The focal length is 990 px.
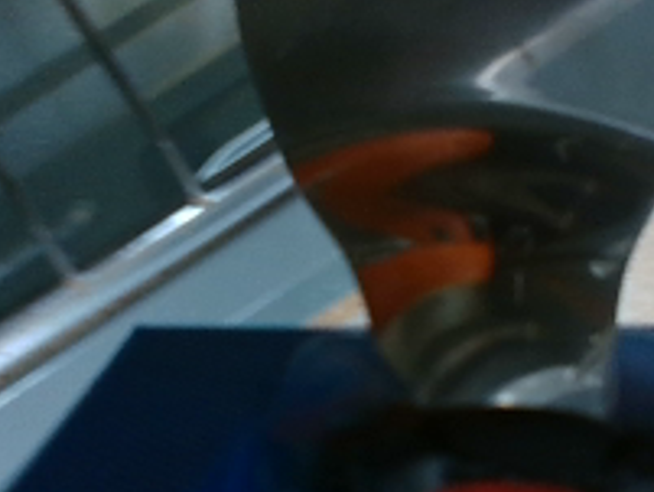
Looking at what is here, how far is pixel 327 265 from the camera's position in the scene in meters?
0.188

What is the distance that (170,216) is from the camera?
173mm

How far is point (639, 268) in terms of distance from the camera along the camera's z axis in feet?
0.858

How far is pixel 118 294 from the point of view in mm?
175

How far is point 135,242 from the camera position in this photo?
0.174m

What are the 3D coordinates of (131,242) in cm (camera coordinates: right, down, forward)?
(-3.3, -0.1, 17.3)

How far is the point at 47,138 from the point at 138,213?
0.067 ft

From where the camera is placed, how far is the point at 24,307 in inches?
6.77

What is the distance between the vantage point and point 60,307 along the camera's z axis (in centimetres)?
17.2

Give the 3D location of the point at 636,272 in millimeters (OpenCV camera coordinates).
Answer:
(83, 7, 262)

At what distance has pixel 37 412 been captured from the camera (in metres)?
0.186

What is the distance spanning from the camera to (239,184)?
0.176 meters

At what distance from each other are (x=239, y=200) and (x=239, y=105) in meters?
0.017

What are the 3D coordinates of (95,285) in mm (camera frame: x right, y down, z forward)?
(-39, 7, 172)

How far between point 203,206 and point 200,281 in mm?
18

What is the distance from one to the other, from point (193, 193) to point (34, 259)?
29 millimetres
